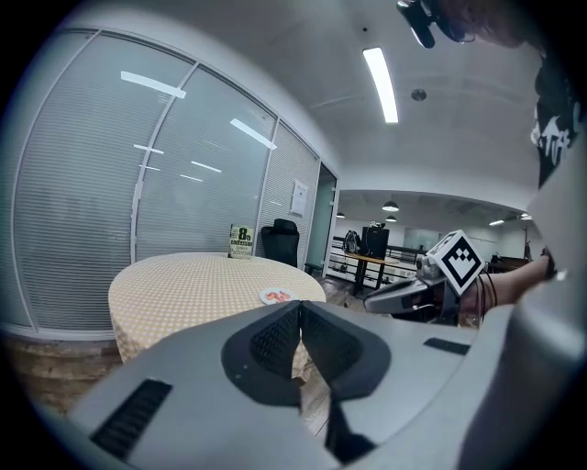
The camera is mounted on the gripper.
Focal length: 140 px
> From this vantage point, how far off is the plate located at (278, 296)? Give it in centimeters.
The plate located at (278, 296) sits about 52 centimeters away.
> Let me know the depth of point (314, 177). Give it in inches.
It's roughly 89 inches from the lens.
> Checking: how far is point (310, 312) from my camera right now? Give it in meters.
0.09 meters from the camera.
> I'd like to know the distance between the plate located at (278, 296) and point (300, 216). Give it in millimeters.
Looks like 1672 millimeters.
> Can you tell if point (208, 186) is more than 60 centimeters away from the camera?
yes
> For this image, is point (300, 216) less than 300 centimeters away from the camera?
yes
